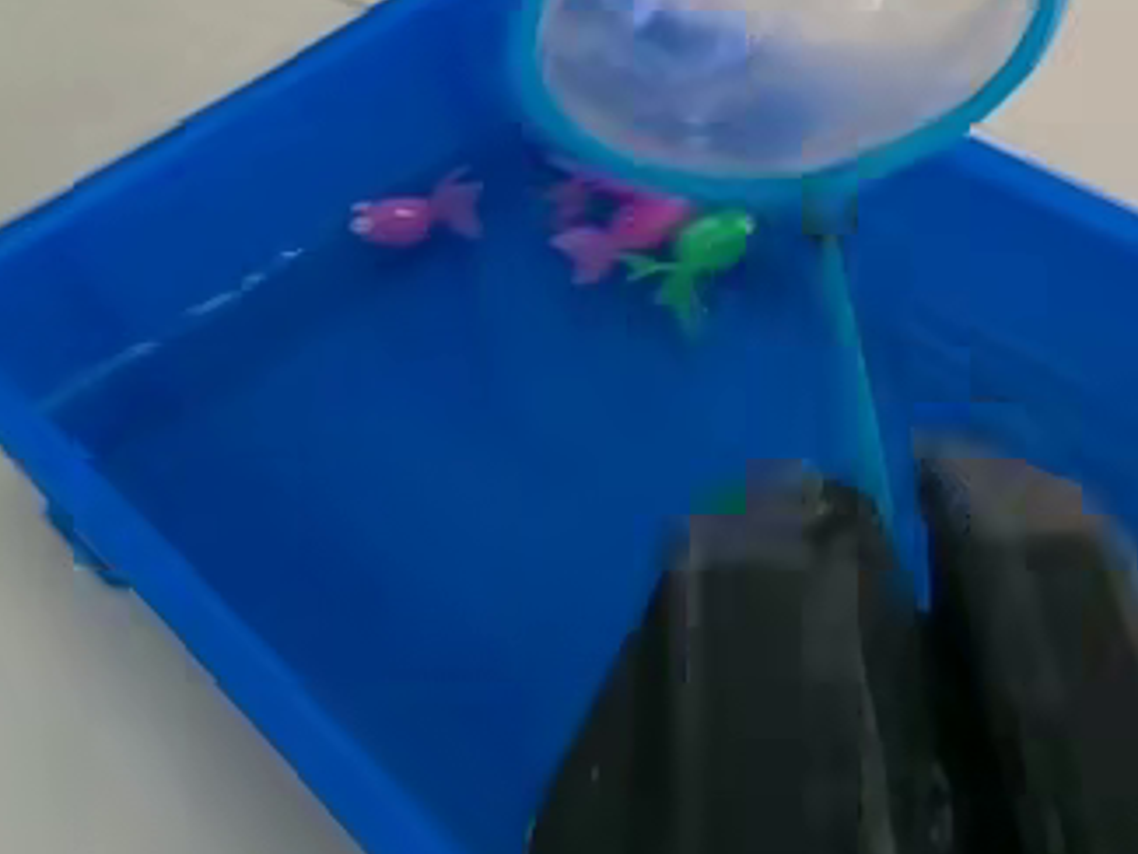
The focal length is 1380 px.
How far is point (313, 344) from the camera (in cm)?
35.1
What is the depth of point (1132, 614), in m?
0.069
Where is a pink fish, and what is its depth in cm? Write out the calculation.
Location: (453, 208)
Opposite edges: (350, 220), (478, 201)
Size in pixels = √((478 - 350)² + (220 - 201)²) = 129 px
Real size ≈ 3.5 cm
Depth = focal length × real size / size in pixels = 1380 × 3.5 / 129 = 37.4 cm
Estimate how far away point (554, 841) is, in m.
0.063
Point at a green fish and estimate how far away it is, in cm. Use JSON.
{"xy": [712, 243], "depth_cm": 34.3}
